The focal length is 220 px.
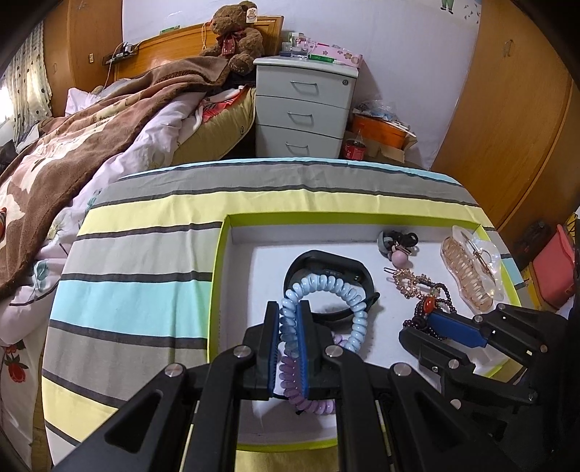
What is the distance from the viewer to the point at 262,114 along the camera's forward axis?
0.815 metres

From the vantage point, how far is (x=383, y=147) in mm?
964

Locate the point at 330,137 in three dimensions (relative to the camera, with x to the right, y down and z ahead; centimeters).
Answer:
(18.1, -46.7, 83.0)

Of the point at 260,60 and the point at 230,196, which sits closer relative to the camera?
the point at 230,196

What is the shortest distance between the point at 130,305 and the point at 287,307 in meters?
0.123

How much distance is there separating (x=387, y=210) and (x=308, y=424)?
21.7cm

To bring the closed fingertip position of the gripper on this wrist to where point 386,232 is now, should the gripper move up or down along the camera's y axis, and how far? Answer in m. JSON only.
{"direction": "up", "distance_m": 0.051}

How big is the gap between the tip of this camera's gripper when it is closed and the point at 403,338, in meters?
0.087

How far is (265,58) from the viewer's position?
63.1 centimetres

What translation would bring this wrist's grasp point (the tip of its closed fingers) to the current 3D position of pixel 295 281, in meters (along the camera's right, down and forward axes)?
(0.007, -0.012, 0.031)

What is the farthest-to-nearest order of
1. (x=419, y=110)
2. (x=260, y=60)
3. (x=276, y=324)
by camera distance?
(x=419, y=110) > (x=260, y=60) > (x=276, y=324)

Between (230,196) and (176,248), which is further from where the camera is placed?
(230,196)

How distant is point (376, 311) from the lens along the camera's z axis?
0.152m

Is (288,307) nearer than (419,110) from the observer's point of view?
Yes

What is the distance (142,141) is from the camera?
387 millimetres

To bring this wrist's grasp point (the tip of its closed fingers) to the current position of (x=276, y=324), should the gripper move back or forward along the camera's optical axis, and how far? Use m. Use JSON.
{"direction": "back", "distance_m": 0.032}

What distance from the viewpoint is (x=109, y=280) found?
0.147 metres

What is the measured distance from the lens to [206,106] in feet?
2.112

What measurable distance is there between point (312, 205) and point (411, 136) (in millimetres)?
1064

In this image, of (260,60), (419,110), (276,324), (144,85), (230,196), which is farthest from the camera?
(419,110)

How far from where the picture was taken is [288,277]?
154 mm

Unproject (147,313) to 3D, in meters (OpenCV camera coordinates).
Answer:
(-0.103, 0.047, 0.137)

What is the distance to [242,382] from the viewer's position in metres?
0.067

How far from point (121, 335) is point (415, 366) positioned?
0.715ft

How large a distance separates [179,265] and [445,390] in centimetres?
19.9

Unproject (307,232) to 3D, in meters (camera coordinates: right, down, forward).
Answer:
(0.017, -0.014, 0.179)

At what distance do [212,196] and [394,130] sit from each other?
3.541 ft
